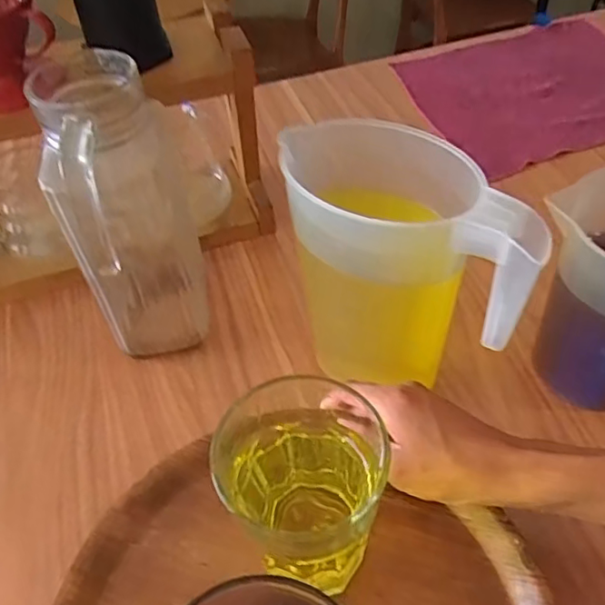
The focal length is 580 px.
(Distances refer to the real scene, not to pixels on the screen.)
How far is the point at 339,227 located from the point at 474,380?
233 millimetres

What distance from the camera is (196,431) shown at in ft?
1.630

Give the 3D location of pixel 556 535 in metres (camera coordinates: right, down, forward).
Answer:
(0.179, 0.164, 0.412)

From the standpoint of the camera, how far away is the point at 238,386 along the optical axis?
0.523 m

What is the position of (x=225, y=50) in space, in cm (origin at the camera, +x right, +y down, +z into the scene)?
(-6.8, -22.3, 51.8)

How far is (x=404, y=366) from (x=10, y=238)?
41.6 centimetres

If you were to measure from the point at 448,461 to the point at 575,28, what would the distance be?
0.832 m

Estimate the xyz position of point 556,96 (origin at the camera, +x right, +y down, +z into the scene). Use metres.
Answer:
(0.349, -0.283, 0.803)

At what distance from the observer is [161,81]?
1.700 ft

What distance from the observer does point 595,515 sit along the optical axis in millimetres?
339

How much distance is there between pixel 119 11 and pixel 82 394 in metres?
0.332

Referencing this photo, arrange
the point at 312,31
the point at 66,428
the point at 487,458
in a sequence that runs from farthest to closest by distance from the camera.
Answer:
the point at 312,31 → the point at 66,428 → the point at 487,458

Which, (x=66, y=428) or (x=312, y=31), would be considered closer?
(x=66, y=428)

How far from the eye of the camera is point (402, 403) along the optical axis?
0.376m

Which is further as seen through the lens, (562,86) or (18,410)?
(562,86)

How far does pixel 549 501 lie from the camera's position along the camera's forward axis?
341 millimetres

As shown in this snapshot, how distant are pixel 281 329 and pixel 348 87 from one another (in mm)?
468

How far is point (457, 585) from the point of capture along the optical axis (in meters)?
0.359

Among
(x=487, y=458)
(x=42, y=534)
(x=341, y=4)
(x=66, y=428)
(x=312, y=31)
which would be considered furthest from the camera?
(x=312, y=31)

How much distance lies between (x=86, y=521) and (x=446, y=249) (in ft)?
1.106

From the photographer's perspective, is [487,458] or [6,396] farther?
[6,396]

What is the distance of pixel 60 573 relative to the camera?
42.4 centimetres

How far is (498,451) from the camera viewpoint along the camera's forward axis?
357 mm
